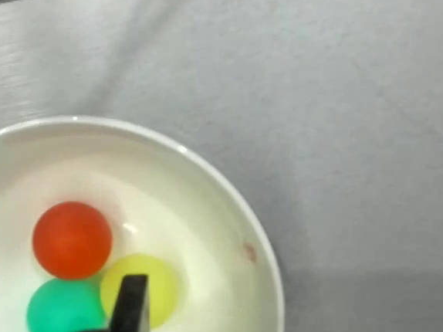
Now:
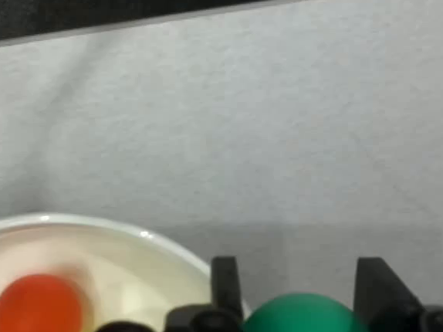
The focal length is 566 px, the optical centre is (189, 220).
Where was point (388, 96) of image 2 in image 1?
[385, 23]
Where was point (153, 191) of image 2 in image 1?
[167, 124]
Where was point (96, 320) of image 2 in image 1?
[119, 244]
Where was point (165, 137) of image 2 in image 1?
[175, 72]
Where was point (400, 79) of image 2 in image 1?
[396, 5]
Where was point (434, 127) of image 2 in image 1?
[434, 50]
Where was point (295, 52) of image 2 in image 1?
out of view
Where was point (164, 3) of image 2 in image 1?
hidden
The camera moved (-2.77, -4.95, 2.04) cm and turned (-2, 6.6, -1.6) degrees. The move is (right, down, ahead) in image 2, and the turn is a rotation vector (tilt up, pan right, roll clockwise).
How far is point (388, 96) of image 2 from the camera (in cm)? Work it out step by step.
In image 1: (385, 23)
Lens distortion: small
Corrected for the turn = (385, 23) rotated by (2, -6.6, 1.6) degrees = (322, 12)
Parallax in y = 12 - 96 = -84 px
Pixels from centre = 12 - 220 = -208 px
Depth = (focal length * move down - pixels from centre * move ahead) / parallax = (566 * (-4.95) - (-208) * 2.04) / (-84) = (-2801.7 - (-424.32)) / (-84) = -2377.38 / (-84) = 28.3 cm
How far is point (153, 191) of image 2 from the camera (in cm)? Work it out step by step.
In image 1: (167, 124)
Lens distortion: small
Corrected for the turn = (167, 124) rotated by (2, -6.6, 1.6) degrees = (104, 101)
Parallax in y = 101 - 191 = -90 px
Pixels from centre = 101 - 220 = -119 px
Depth = (focal length * move down - pixels from centre * move ahead) / parallax = (566 * (-4.95) - (-119) * 2.04) / (-90) = (-2801.7 - (-242.76)) / (-90) = -2558.94 / (-90) = 28.4 cm
